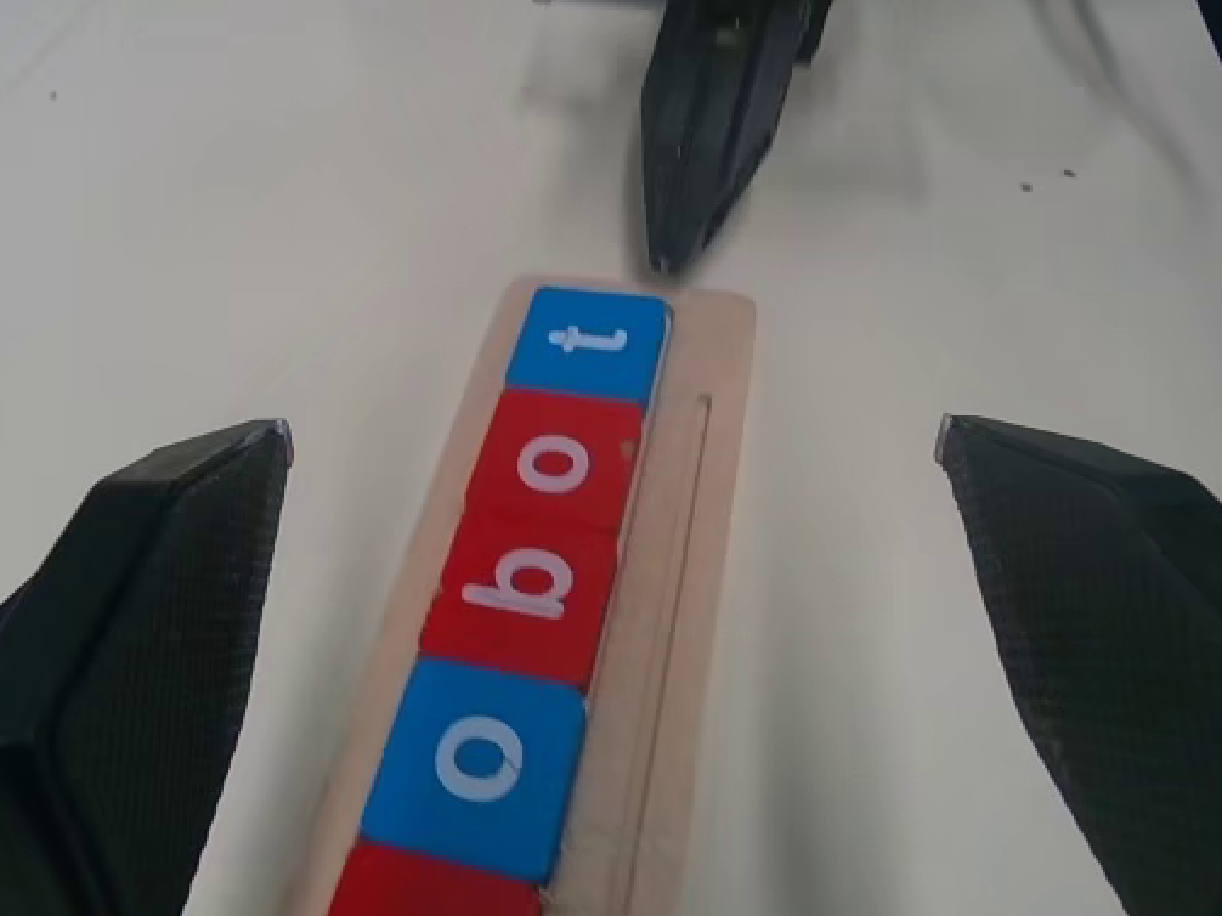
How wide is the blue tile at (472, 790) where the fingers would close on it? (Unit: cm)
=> I'd estimate 3.2 cm.
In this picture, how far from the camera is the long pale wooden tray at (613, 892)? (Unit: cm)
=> It's about 15.6 cm away.
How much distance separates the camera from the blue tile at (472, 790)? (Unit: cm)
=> Maybe 16.0 cm.
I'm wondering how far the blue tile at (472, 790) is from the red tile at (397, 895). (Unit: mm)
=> ~20 mm
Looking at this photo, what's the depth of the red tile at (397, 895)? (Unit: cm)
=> I'd say 15.1 cm.
